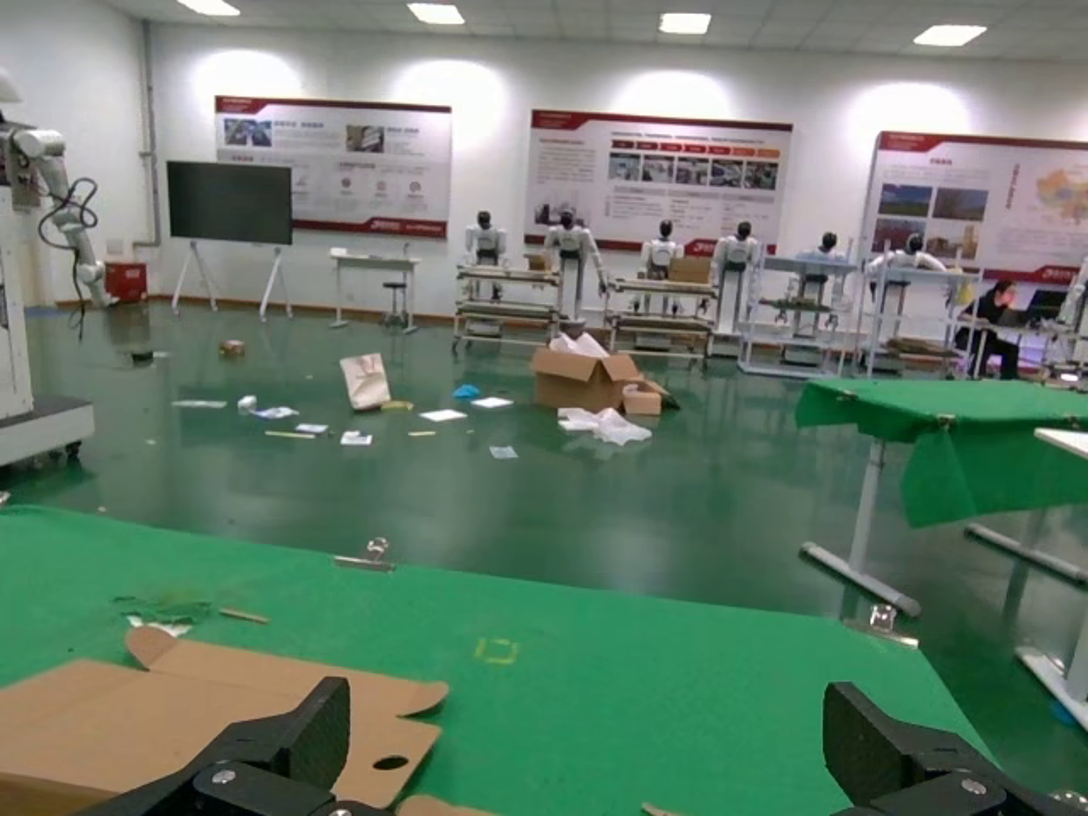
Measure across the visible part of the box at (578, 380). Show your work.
Actual span ≈ 60.6 cm
Endpoints: (537, 378), (623, 384)
Span in pixels = sqrt((623 - 537)^2 + (384 - 378)^2) = 86 px
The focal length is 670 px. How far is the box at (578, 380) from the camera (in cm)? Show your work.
Depth = focal length * actual span / span in pixels = 670 * 60.6 / 86 = 472.1 cm
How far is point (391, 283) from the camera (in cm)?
696.3
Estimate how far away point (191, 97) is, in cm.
697.9
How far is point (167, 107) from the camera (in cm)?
702.6
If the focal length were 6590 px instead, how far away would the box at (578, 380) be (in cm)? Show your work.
Depth = focal length * actual span / span in pixels = 6590 * 60.6 / 86 = 4643.7 cm
